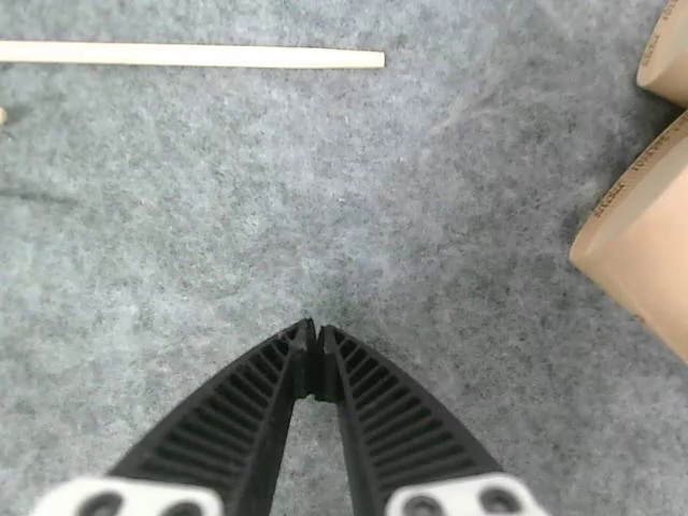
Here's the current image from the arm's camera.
Prompt: Check whether the distance from the camera to the spot at (x=270, y=88) exceeds 23 centimeters.
a. No
b. Yes
Response: a

Prompt: How long would a straight line from the spot at (x=11, y=205) to the spot at (x=657, y=158) be?
a. 17.9 centimeters
b. 10.7 centimeters
Response: a

Prompt: What's the camera depth reading for the spot at (x=33, y=166)?
a. 14.1 centimeters
b. 21.5 centimeters
c. 9.2 centimeters
Response: a

Prompt: Please verify whether the lens is less than 5.5 centimeters from the spot at (x=482, y=436).
a. No
b. Yes
Response: a

Prompt: What distance separates the spot at (x=33, y=166) from the spot at (x=163, y=412)?
a. 5.4 centimeters
b. 8.0 centimeters
Response: b

